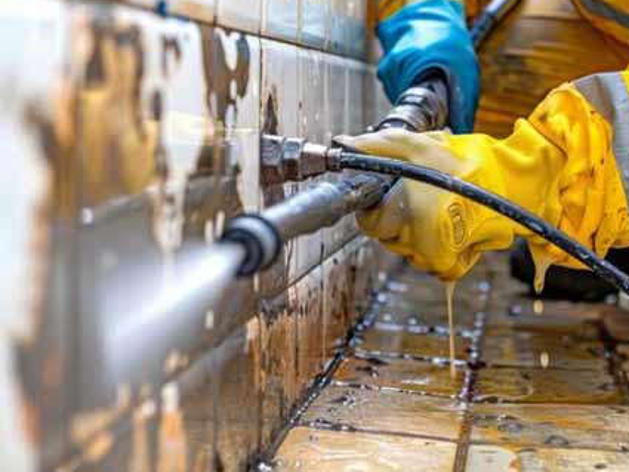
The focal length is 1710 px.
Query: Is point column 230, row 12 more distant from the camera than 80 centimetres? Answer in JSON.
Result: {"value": true}
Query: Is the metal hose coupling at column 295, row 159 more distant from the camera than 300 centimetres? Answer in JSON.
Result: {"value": false}
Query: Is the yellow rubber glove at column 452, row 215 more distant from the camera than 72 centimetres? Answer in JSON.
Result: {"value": true}
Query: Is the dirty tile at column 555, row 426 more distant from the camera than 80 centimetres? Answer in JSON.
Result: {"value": true}
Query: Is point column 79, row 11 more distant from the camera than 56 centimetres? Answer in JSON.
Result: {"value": true}
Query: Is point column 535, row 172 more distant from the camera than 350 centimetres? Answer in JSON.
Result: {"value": false}
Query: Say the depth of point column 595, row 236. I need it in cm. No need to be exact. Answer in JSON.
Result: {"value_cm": 157}
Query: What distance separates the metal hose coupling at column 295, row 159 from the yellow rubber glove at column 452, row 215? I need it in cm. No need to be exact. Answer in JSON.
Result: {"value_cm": 17}
